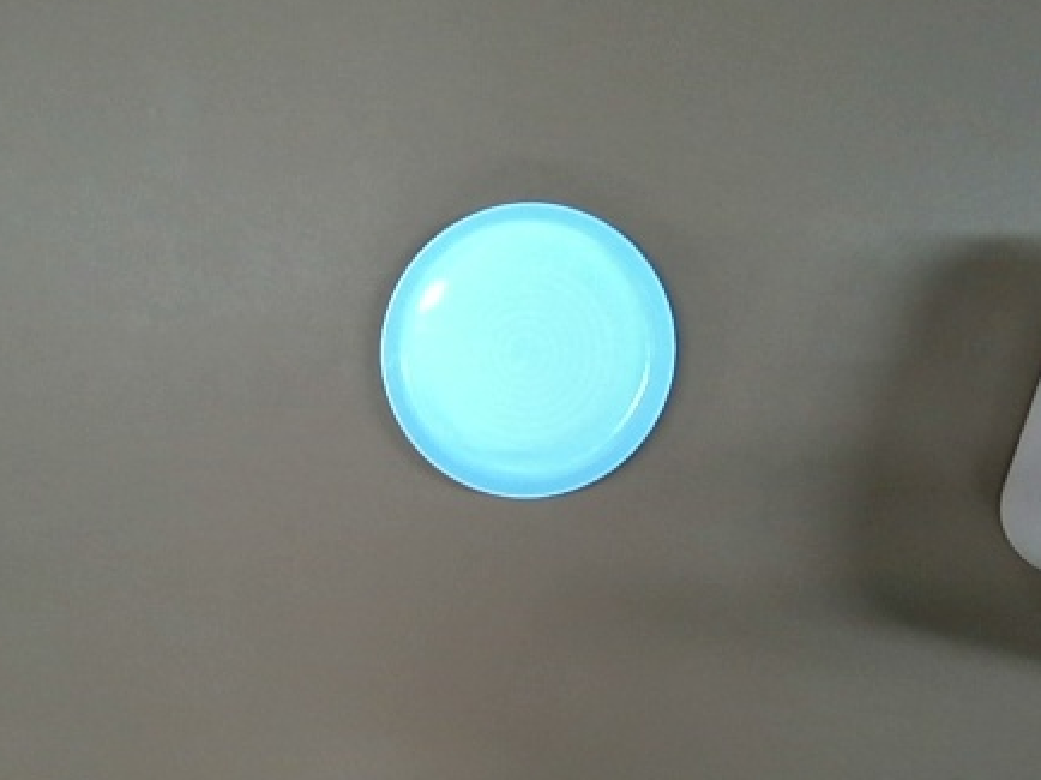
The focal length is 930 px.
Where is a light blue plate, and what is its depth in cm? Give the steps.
Position in the image: (528, 327)
Opposite edges: (382, 351), (675, 351)
Span in the image = 675 - 382 = 293 px
Actual span ≈ 18.5 cm
Distance = focal length * actual span / span in the image = 930 * 18.5 / 293 = 58.7 cm
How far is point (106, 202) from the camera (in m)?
0.615
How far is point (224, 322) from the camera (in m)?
0.622
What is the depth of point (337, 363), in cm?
61.9
